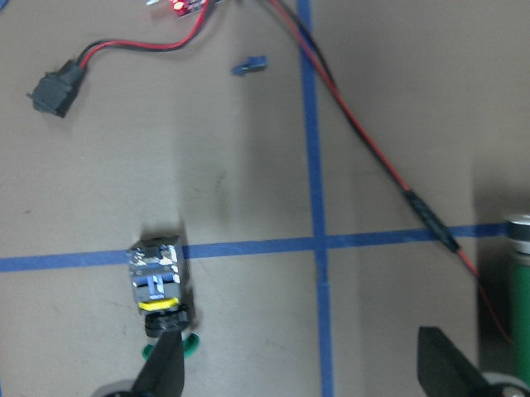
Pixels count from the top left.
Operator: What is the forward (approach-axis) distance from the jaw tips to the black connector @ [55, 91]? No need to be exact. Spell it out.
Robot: ninety-nine millimetres
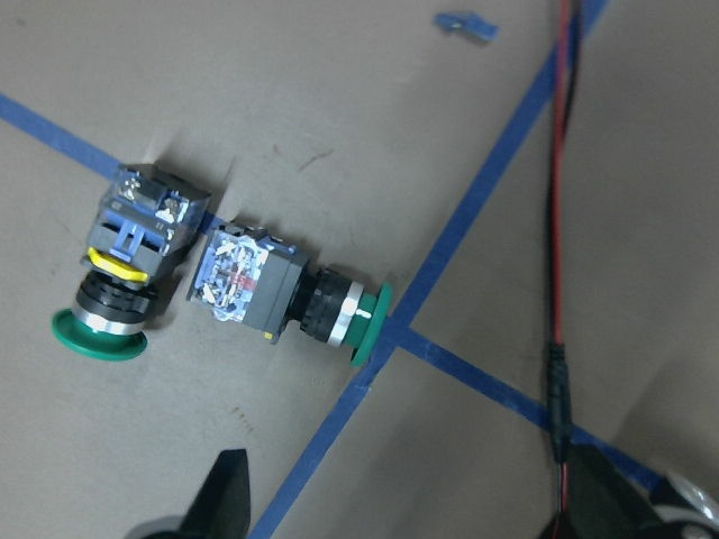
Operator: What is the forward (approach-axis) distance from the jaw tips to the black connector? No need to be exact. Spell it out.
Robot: eighty-five millimetres
